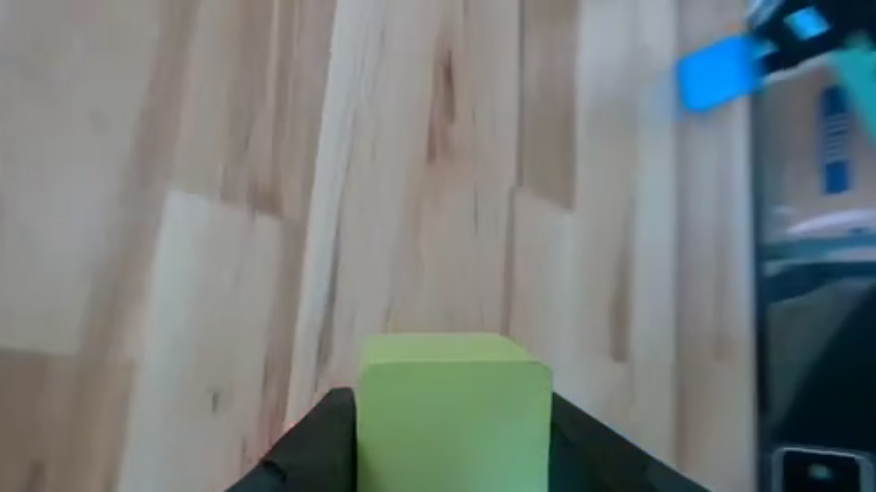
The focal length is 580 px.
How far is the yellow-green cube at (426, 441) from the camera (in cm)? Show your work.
True span: about 2.9 cm
Endpoints: (358, 441), (549, 441)
Span in the image = 549 - 358 = 191 px
Distance = focal length * true span / span in the image = 580 * 2.9 / 191 = 8.8 cm
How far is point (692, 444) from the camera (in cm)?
30.2
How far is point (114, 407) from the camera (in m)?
0.143
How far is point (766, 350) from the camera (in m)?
0.368
